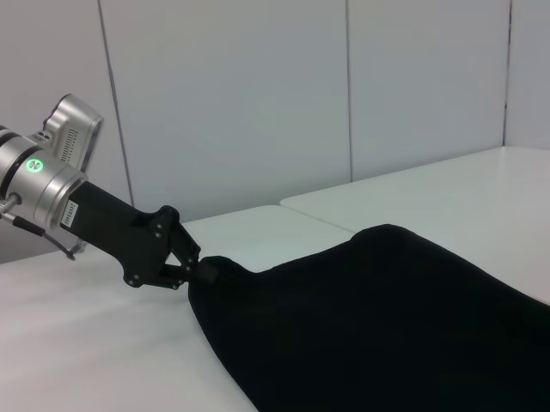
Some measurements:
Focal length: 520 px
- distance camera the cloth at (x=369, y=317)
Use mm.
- 450 millimeters
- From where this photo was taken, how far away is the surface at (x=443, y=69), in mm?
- 1004 millimeters
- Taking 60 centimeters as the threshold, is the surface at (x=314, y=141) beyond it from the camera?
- yes
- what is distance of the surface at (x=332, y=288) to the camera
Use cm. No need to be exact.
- 51 centimeters
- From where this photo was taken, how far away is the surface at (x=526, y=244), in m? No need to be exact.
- 0.59 meters
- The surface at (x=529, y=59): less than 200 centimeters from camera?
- yes
